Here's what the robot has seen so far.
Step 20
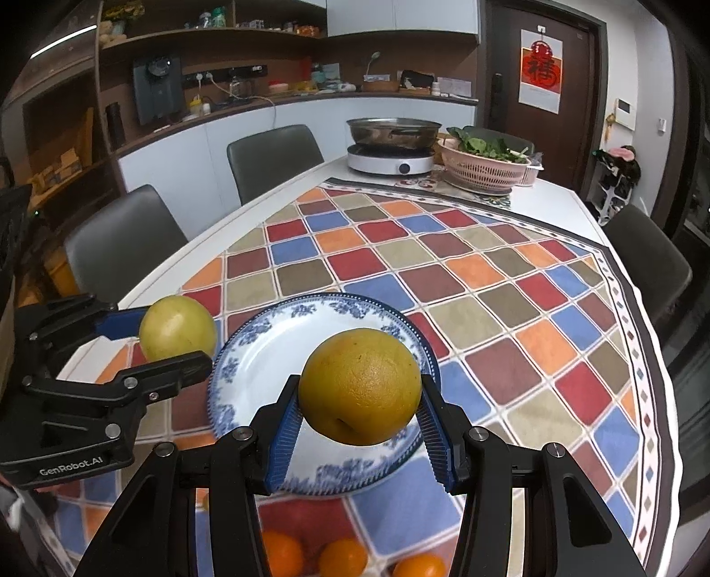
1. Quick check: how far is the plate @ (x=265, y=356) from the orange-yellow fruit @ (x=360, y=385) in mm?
Roughly 204 millimeters in a straight line.
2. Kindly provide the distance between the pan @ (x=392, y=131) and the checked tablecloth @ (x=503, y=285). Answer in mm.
It's about 454 millimeters.
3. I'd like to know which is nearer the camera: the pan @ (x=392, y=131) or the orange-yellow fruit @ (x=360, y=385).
I'd say the orange-yellow fruit.
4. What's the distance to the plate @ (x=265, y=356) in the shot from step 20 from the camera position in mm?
Somewhere near 267 millimeters.
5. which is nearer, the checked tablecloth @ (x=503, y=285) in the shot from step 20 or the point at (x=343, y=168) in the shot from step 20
Looks like the checked tablecloth @ (x=503, y=285) in the shot from step 20.
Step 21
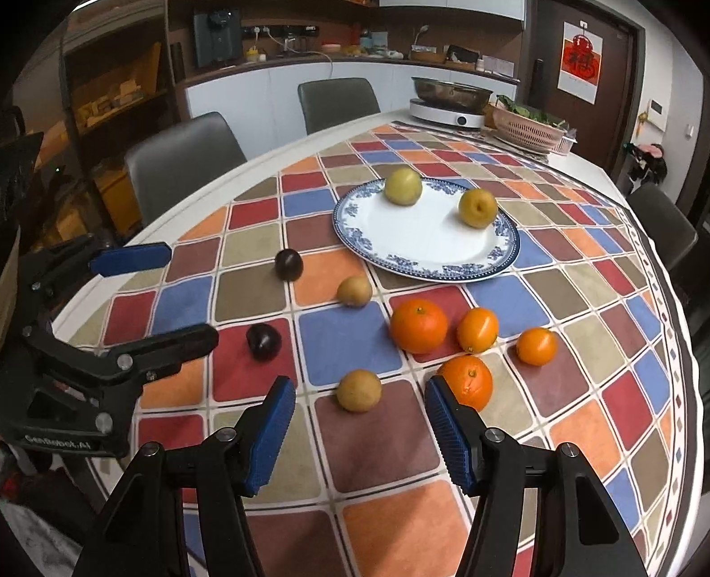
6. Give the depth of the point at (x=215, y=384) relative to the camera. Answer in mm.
181 millimeters, roughly.
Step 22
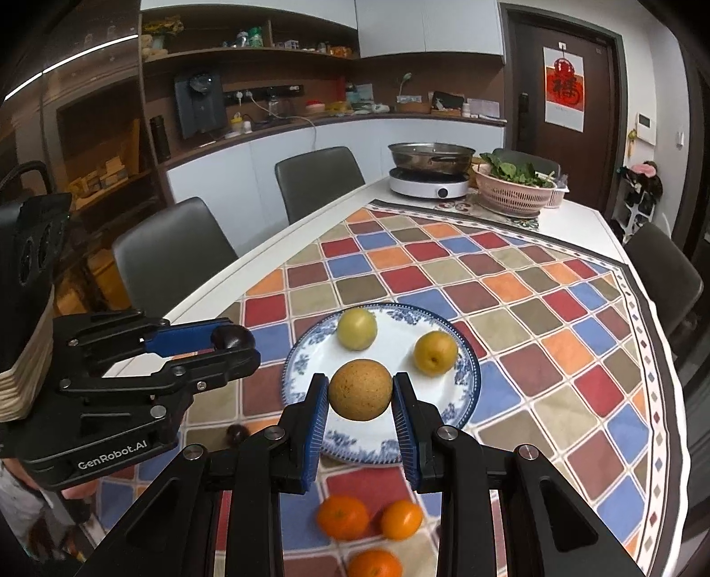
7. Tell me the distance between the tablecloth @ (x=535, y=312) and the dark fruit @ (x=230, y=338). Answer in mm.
399 millimeters
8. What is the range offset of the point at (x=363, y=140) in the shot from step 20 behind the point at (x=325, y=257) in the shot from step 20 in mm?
Depth difference is 269 millimeters.
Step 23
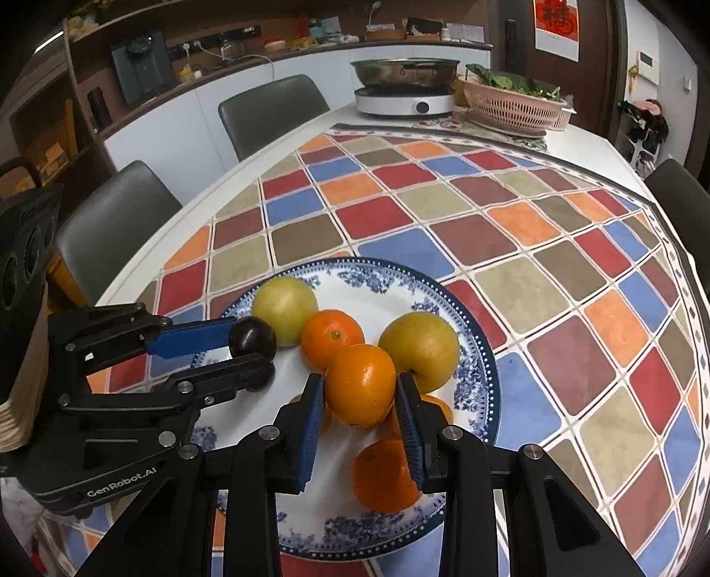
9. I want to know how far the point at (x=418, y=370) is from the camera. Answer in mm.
It's 136 millimeters away.
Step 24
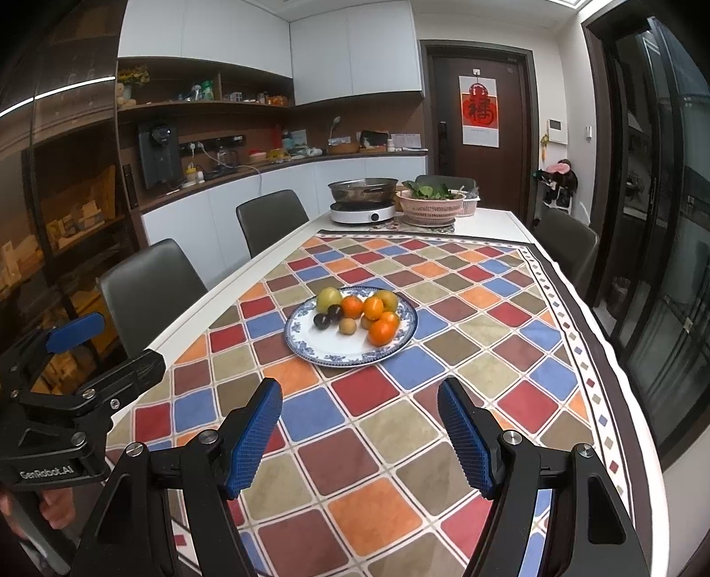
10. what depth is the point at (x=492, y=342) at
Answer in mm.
Close to 390 millimeters.
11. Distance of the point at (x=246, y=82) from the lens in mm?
It's roughly 1551 millimeters from the lens.
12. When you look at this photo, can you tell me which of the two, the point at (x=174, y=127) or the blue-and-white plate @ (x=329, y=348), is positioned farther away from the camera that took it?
The point at (x=174, y=127) is the more distant one.
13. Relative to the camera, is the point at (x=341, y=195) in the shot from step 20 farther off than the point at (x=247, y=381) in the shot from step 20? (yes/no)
yes
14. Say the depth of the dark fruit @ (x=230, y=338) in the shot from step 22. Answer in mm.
Depth: 145 millimeters.
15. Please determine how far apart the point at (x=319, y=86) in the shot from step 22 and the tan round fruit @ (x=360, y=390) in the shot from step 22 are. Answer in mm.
Just about 2261 millimeters.
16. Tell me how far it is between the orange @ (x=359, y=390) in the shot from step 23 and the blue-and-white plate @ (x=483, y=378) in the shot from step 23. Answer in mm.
89 millimeters or so.
